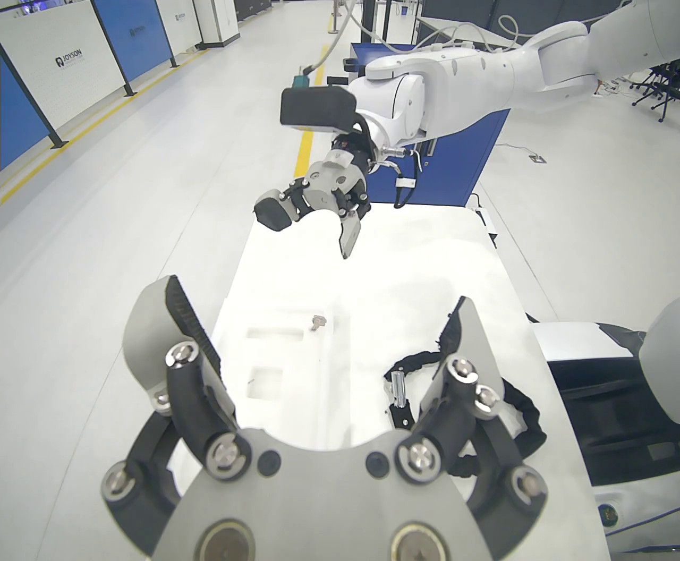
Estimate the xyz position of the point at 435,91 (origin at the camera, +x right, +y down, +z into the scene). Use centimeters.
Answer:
(14.4, -25.4, 32.0)

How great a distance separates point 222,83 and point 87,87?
1.58 meters

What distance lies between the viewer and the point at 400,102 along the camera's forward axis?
1.008ft

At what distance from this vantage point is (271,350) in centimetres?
41.5

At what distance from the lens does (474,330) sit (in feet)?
0.32

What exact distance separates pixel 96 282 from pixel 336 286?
147.1 cm

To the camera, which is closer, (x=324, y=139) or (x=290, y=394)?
(x=290, y=394)

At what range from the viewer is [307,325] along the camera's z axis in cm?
44.0

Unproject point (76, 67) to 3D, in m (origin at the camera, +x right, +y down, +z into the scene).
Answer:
(-2.744, -2.397, 2.440)

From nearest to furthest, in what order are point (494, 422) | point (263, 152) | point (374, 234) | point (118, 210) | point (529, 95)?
point (494, 422)
point (529, 95)
point (374, 234)
point (118, 210)
point (263, 152)

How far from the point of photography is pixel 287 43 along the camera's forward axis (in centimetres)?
462.9

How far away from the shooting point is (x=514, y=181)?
190.7 centimetres

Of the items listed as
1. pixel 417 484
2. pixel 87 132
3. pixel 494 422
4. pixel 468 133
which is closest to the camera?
pixel 417 484

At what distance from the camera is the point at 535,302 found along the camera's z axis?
1.25 m

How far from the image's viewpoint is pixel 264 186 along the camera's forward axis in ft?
6.00

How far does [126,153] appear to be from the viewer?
2.20 meters

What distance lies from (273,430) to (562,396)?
83.0 cm

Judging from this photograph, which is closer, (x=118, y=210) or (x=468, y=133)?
(x=468, y=133)

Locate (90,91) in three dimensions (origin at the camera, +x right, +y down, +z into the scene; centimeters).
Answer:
(-274.6, -226.6, 267.0)

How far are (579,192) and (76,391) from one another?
3295 millimetres

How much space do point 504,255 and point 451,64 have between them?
1.46 meters

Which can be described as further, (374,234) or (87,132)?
(87,132)

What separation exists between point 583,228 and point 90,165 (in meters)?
3.87
